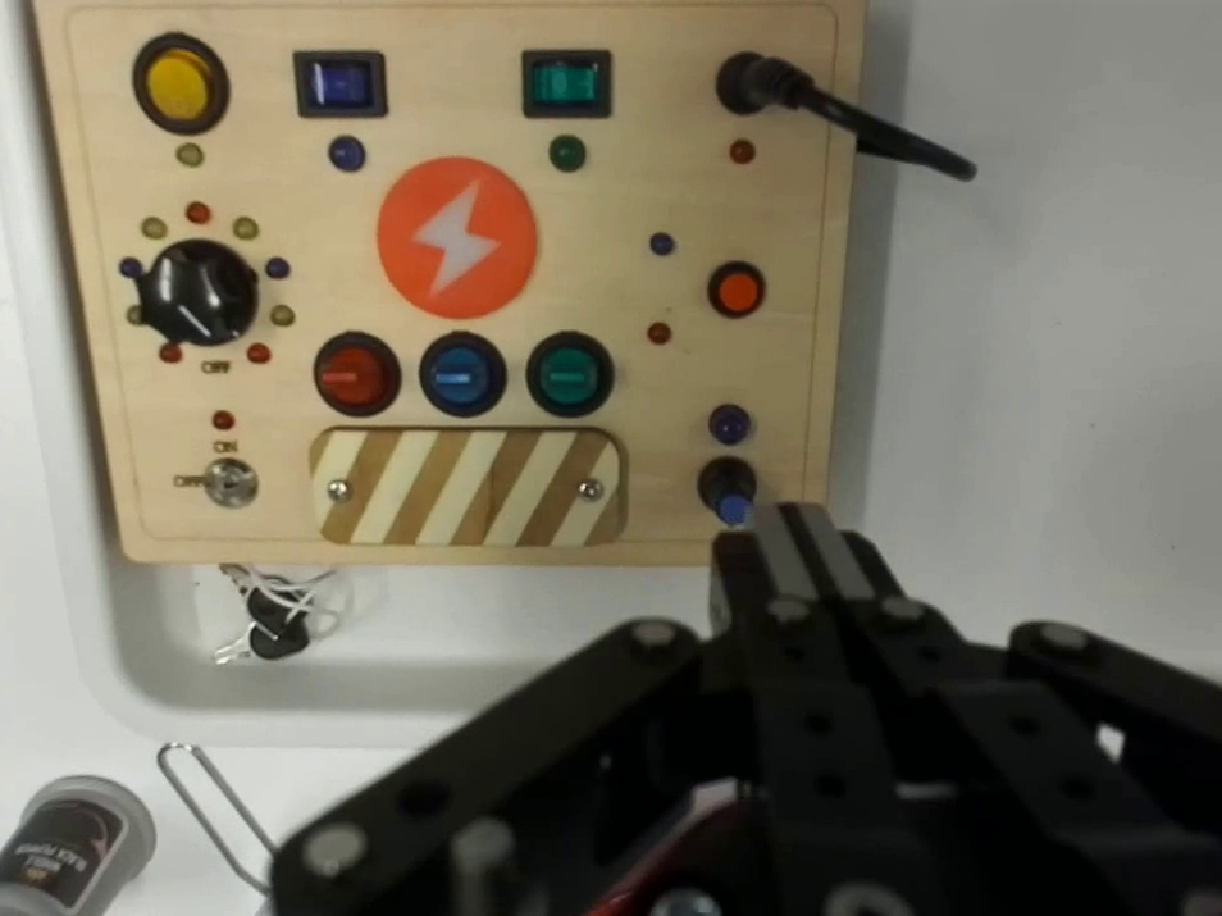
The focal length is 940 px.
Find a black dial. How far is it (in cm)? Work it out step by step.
Position in the image: (199, 294)
Edge pixels: (181, 243), (203, 347)
Size in the image = sqrt((203 - 181)^2 + (347 - 243)^2) = 106 px
Actual size ≈ 2.7 cm
Depth = focal length * actual size / size in the image = 940 * 2.7 / 106 = 23.9 cm
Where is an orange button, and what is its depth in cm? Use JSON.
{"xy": [737, 291], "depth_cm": 24.2}
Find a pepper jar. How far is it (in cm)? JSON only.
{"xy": [58, 852], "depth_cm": 30.0}
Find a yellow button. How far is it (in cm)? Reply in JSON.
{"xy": [178, 85], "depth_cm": 23.3}
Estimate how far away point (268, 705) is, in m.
0.293
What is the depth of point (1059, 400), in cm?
27.0
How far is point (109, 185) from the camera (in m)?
0.243
